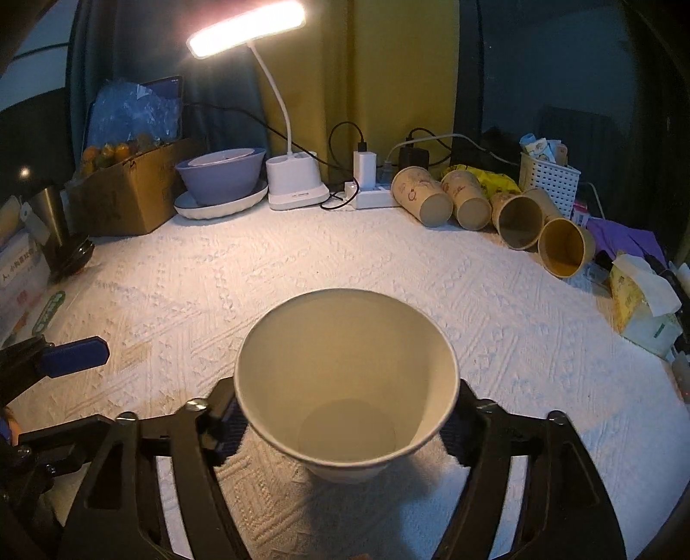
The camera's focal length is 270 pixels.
<question>Looking at this photo, would you say pixel (217, 443) is nearer to the camera than pixel (236, 493)? Format: JSON</question>
<answer>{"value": true}</answer>
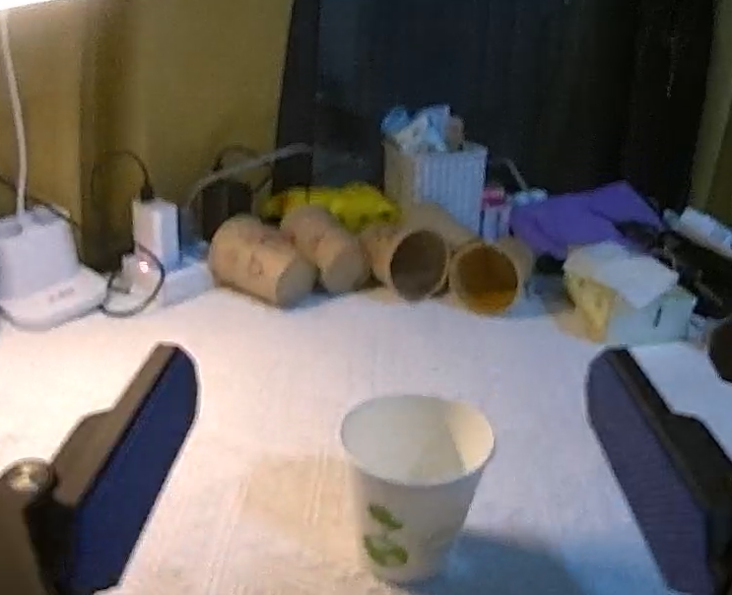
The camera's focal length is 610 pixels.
<question>Looking at this photo, would you say pixel (40, 318) is nearer to the camera than pixel (680, 557)? Format: JSON</question>
<answer>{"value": false}</answer>
